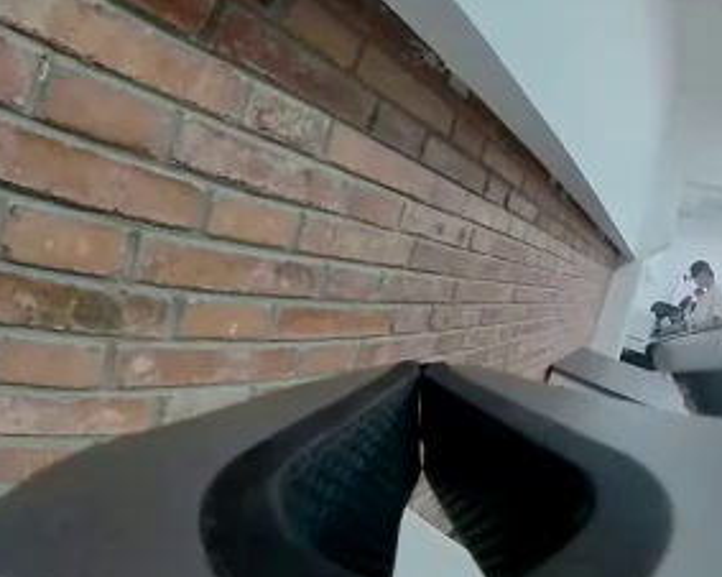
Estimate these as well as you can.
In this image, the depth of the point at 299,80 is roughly 388 millimetres.
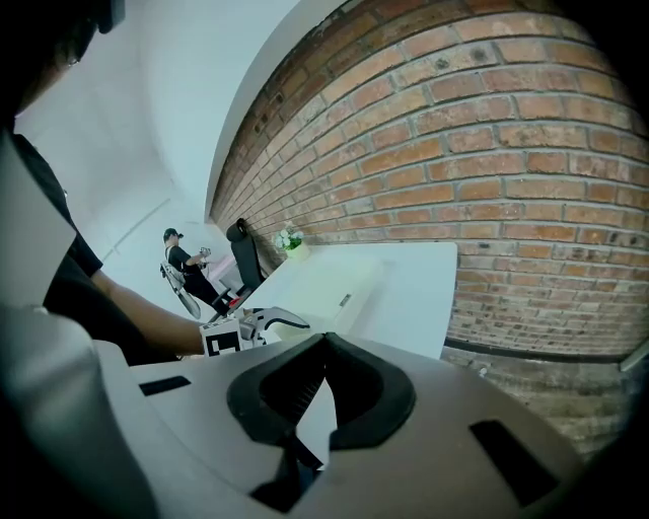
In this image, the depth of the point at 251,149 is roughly 614 millimetres.
